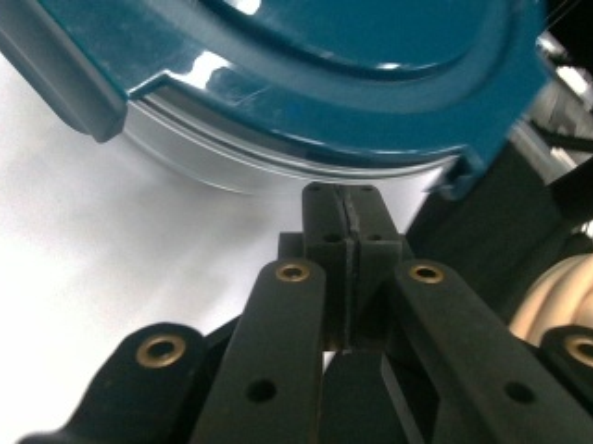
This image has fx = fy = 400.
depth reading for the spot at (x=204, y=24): 0.068 m
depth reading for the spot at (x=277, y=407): 0.049 m
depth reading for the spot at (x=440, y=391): 0.057 m
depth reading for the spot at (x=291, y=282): 0.075 m
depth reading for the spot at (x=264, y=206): 0.137 m
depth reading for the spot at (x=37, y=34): 0.062 m
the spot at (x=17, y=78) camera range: 0.122 m
